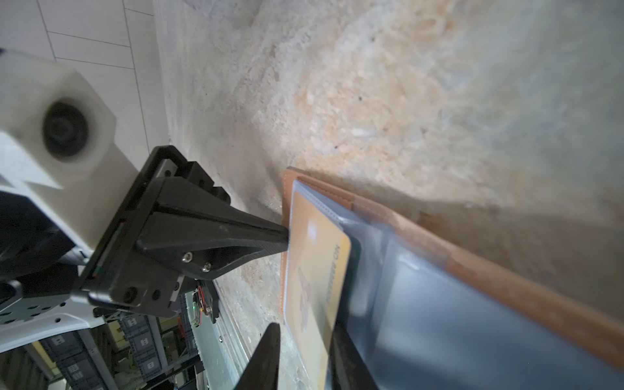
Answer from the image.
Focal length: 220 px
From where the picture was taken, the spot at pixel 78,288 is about 4.4 inches away.
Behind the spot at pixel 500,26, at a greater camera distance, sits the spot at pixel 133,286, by 2.5 inches.
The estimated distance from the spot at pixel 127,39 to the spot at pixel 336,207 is 24.4 inches.
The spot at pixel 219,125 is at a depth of 8.8 inches.
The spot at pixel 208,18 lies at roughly 7.8 inches from the camera.
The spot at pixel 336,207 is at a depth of 3.5 inches.
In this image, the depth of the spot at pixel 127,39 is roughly 17.9 inches.
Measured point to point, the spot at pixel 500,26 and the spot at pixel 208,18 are 9.0 inches apart.
